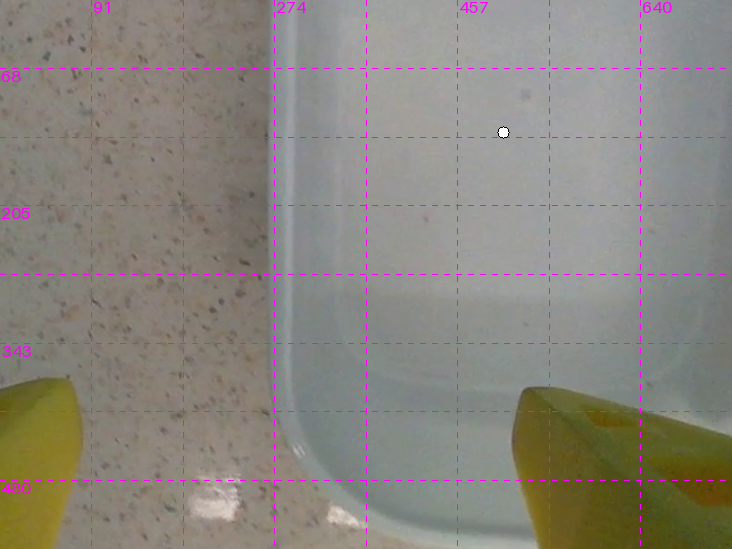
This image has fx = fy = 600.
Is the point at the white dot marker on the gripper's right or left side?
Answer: Right.
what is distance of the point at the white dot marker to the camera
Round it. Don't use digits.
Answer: Twenty-one centimetres.
